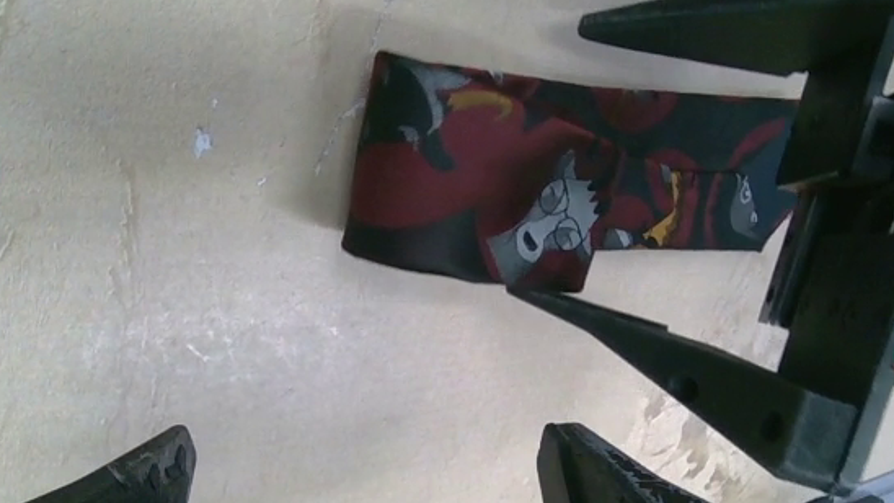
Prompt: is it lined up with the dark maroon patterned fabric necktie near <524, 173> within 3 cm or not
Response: nope

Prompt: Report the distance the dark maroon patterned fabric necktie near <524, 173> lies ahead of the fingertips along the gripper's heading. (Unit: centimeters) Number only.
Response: 10.1

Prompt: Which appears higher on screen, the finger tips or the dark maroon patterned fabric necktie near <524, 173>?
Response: the dark maroon patterned fabric necktie near <524, 173>

